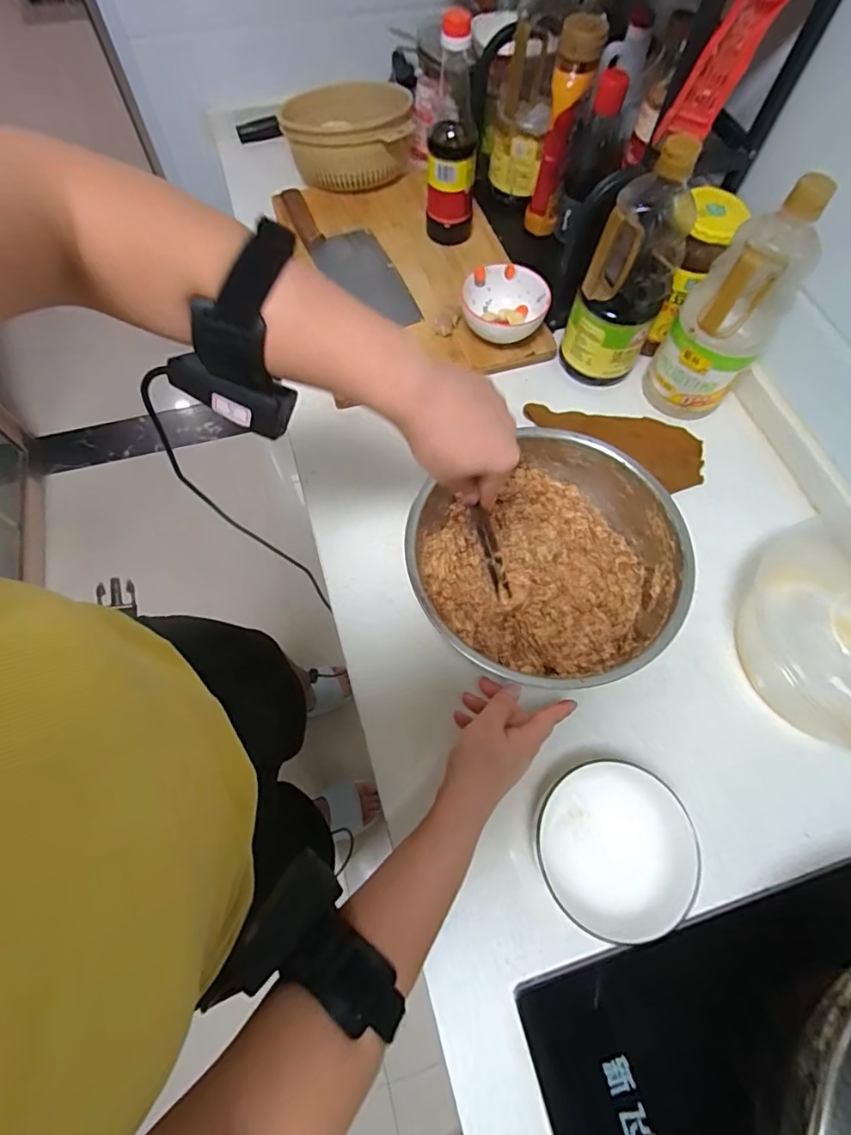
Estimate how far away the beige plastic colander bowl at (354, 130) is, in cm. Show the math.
Edge pixels: (278, 124), (414, 124)
Actual size: about 21.3 cm
Size in pixels = 414 - 278 = 136 px
Focal length: about 520 px
Depth = focal length * actual size / size in pixels = 520 * 21.3 / 136 = 81.4 cm
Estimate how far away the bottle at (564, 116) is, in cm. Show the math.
Edge pixels: (592, 12), (530, 234)
Actual size: about 30.6 cm
Size in pixels = sqrt((592 - 530)^2 + (234 - 12)^2) = 230 px
Depth = focal length * actual size / size in pixels = 520 * 30.6 / 230 = 69.2 cm
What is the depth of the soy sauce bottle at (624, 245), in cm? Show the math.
Edge pixels: (688, 136), (585, 384)
Actual size: about 30.7 cm
Size in pixels = sqrt((688 - 585)^2 + (384 - 136)^2) = 269 px
Depth = focal length * actual size / size in pixels = 520 * 30.7 / 269 = 59.3 cm
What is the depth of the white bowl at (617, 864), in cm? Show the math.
Edge pixels: (615, 759), (615, 945)
Actual size: about 16.0 cm
Size in pixels = 945 - 759 = 186 px
Depth = focal length * actual size / size in pixels = 520 * 16.0 / 186 = 44.7 cm
